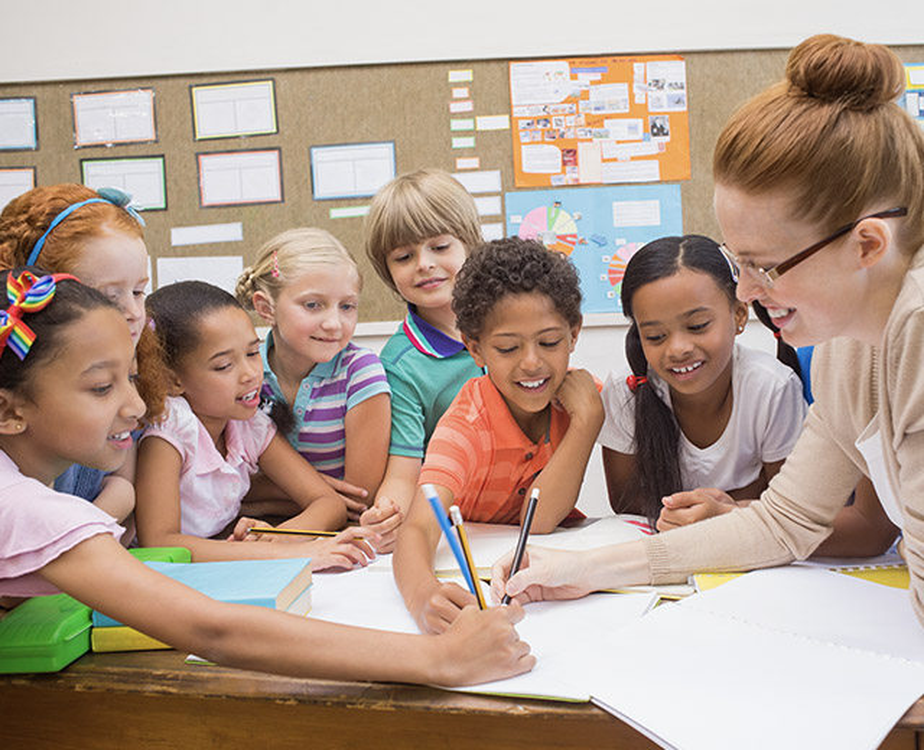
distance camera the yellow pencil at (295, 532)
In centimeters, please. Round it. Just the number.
138
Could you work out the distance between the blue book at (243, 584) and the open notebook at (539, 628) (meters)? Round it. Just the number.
0.27
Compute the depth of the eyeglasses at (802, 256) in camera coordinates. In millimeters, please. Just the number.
1007
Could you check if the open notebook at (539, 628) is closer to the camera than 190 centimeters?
Yes
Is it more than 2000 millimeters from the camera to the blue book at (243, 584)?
No
